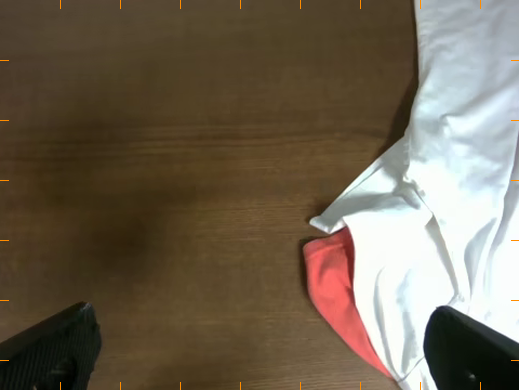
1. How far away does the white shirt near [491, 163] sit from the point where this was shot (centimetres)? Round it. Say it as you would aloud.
Thirty-four centimetres
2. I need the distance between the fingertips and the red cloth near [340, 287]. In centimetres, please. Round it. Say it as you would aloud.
Twenty-three centimetres
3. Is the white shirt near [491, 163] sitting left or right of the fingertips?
Right
